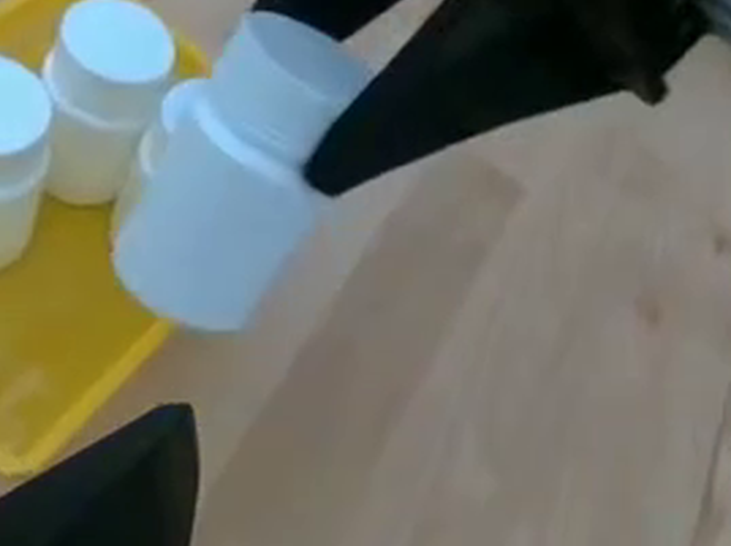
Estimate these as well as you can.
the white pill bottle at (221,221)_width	1.5 inches
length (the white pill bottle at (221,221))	3.1 inches
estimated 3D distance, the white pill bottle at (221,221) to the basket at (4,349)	5.0 inches
